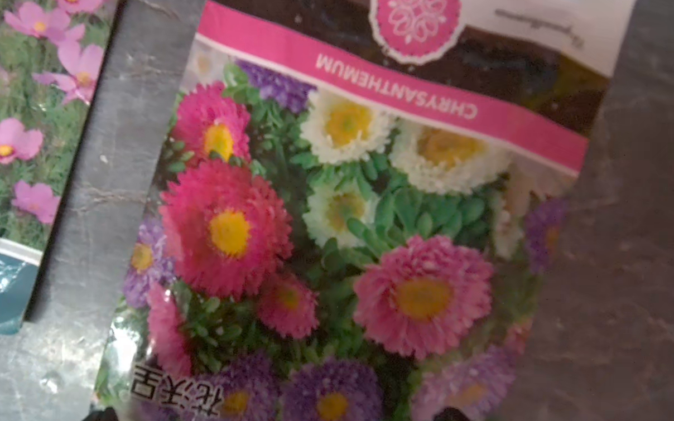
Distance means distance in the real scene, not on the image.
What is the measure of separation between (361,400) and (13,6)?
13.9cm

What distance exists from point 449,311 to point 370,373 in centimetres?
2.7

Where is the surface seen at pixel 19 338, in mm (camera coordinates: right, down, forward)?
(-92, 35, 93)

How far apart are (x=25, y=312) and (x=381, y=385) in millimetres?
104

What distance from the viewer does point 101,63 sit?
0.312 feet

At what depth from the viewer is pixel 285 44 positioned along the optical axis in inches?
4.04

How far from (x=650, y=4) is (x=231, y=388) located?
15.4cm

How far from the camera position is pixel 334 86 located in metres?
0.106

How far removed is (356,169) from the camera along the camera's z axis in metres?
0.108

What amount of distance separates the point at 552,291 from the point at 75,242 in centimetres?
13.7

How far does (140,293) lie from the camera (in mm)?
97

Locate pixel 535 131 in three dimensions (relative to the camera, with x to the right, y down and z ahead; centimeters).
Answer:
(5.3, -2.0, 11.6)

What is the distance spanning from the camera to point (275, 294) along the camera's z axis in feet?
0.343

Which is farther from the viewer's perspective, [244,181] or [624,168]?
[624,168]

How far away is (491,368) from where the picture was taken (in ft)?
0.379

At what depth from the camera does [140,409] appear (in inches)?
3.86

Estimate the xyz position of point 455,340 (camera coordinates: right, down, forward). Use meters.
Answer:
(0.032, 0.034, 0.112)

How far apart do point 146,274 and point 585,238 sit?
12.4cm

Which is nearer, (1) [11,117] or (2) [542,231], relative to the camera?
(1) [11,117]

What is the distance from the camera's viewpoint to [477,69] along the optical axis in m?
0.112
